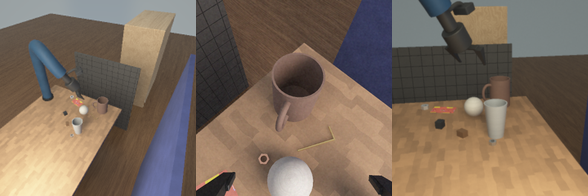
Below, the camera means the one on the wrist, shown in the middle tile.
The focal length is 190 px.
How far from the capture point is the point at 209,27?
626mm

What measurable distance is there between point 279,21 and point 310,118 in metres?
1.171

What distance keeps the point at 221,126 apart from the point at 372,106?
11.24 inches

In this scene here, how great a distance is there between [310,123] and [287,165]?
108 millimetres

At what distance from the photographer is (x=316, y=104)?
36.9cm

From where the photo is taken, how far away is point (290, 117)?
13.02 inches

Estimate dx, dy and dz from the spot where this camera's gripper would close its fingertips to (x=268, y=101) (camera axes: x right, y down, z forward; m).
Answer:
(-0.054, -0.051, 0.220)

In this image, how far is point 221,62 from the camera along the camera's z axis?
79.3cm

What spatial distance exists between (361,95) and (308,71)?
132mm

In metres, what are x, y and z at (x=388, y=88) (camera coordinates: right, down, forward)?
(0.359, -0.036, 0.749)

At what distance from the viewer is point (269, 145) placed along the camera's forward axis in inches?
13.04

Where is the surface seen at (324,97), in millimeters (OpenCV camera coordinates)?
(59, 0, 376)

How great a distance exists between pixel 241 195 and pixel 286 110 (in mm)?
157

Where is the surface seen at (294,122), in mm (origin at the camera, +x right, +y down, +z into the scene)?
(1, 45, 352)

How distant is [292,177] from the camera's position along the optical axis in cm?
25.2

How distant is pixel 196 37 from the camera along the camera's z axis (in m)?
0.612

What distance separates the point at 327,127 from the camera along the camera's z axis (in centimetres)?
35.3

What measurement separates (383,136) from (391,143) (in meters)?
0.017

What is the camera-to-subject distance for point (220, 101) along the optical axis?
3.277 feet
